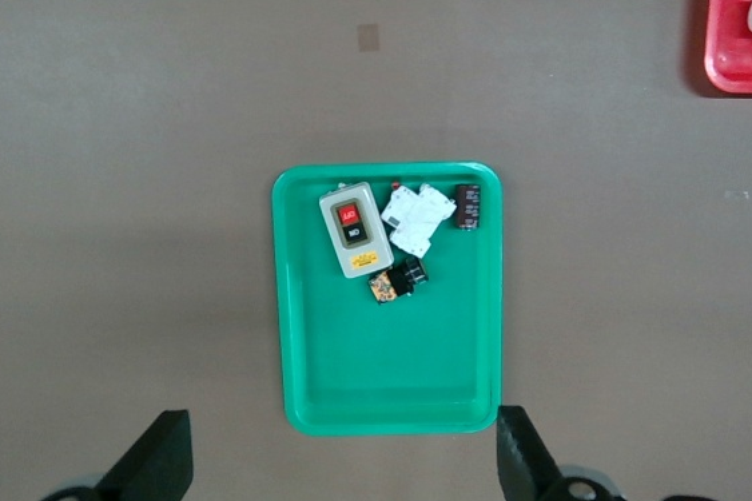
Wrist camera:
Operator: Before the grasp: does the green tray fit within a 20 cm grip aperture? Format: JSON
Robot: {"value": false}
